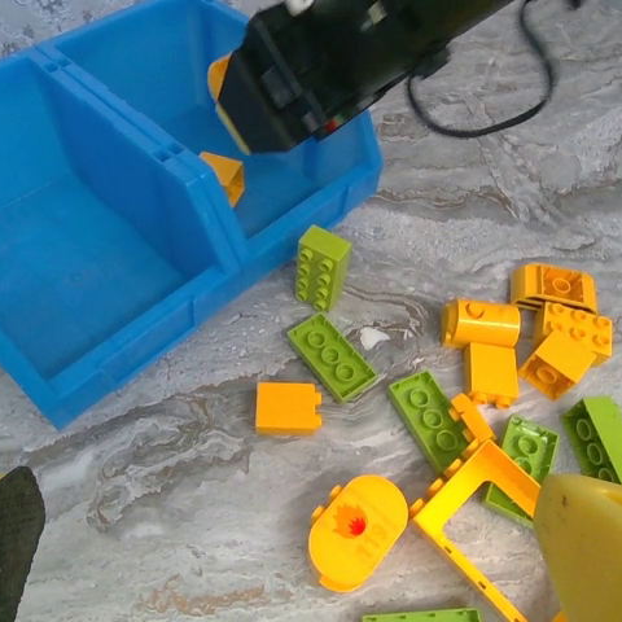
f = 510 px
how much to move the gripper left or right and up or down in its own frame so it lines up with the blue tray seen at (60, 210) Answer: Left: 193 mm, then down: 38 mm
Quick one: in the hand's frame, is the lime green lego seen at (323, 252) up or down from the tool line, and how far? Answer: Down: 40 mm
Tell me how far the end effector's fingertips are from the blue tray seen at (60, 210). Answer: 413 mm
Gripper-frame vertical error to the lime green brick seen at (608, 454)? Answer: Down: 135 mm
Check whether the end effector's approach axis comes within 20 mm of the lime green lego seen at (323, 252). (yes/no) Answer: No
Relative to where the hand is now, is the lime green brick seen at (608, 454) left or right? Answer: Right
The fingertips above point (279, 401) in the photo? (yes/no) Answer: No
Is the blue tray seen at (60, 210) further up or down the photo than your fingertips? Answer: Up
